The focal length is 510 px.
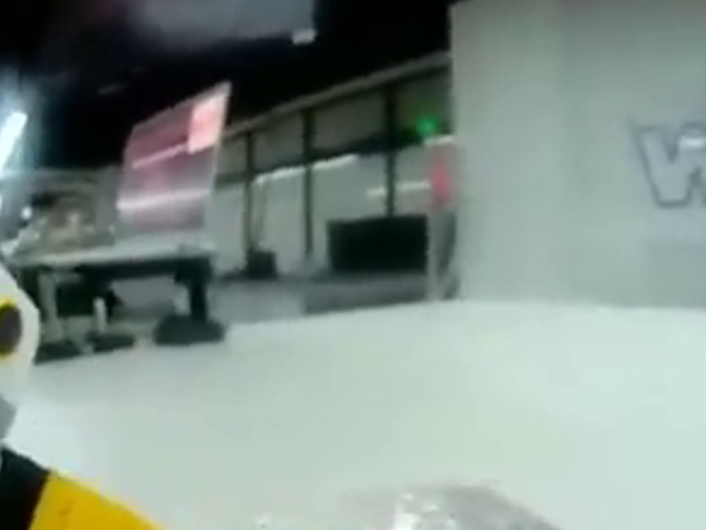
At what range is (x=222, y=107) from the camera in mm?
740

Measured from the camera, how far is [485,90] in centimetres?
293.2

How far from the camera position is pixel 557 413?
0.329m

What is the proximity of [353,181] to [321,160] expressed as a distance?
1.362 ft

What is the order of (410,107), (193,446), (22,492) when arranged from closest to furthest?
(22,492) < (193,446) < (410,107)

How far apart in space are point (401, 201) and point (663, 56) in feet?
7.327

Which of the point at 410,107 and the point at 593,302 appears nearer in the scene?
the point at 593,302

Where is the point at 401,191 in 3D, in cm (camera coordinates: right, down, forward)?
(37.4, -57.5, 395.7)

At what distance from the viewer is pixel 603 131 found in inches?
102.18

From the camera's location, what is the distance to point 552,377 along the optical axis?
0.437m

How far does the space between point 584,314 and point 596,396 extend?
62.1cm

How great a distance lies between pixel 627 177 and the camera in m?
2.510

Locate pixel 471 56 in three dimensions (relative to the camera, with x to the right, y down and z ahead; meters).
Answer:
(0.738, -1.330, 2.996)

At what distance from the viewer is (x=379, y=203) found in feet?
13.468

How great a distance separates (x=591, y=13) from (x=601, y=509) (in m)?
3.251

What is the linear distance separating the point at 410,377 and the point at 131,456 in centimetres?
26.4

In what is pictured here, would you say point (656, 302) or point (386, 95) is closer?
point (656, 302)

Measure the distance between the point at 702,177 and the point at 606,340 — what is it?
7.536 ft

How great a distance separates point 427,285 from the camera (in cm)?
292.7

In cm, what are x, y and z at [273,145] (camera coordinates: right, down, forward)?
(-76.5, -116.4, 484.3)

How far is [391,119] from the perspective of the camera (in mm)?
4025

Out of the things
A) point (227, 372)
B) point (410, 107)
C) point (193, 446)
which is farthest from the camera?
point (410, 107)

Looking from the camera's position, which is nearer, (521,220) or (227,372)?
(227,372)
